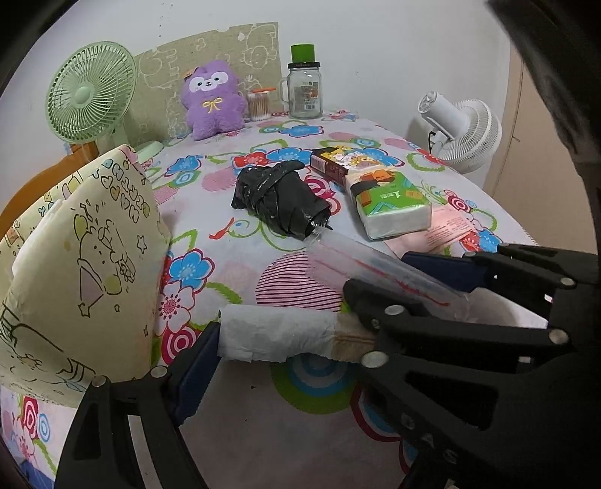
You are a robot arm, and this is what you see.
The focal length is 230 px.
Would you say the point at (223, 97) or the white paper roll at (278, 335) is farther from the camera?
the point at (223, 97)
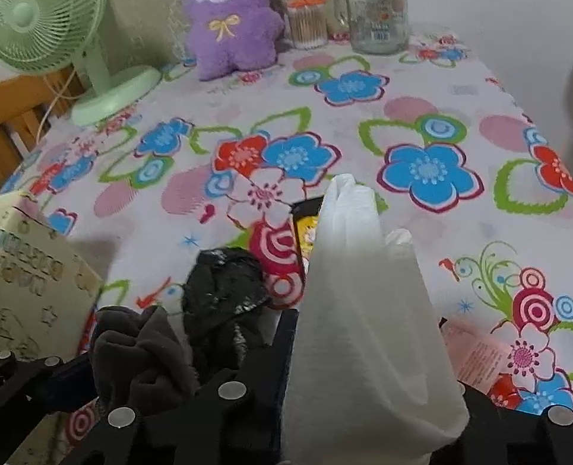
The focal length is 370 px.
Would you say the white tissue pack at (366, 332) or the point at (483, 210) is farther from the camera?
the point at (483, 210)
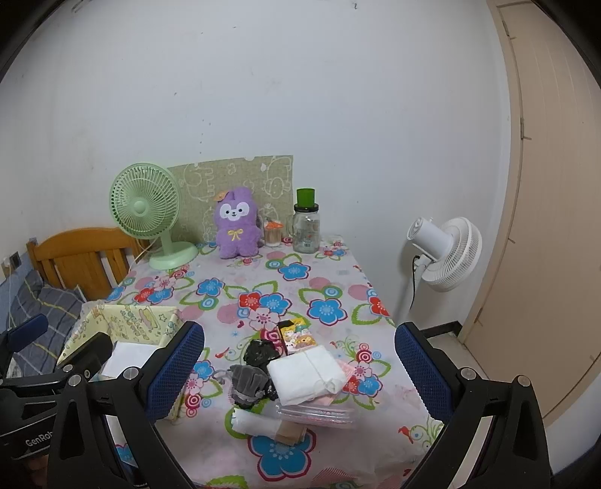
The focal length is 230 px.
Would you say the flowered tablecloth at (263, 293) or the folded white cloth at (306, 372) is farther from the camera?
the flowered tablecloth
